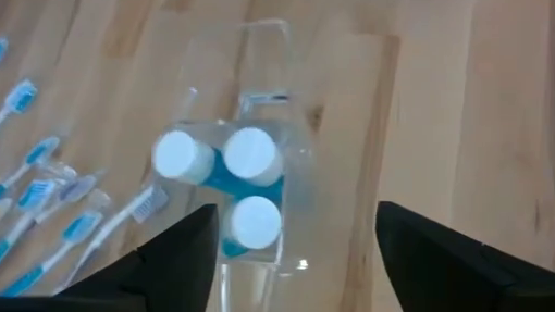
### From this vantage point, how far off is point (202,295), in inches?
3.4 inches

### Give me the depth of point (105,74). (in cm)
31.1 centimetres

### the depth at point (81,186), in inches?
11.0 inches

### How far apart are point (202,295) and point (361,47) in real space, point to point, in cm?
21.8 centimetres

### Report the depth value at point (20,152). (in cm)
31.2 centimetres

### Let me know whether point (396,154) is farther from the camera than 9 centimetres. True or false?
true

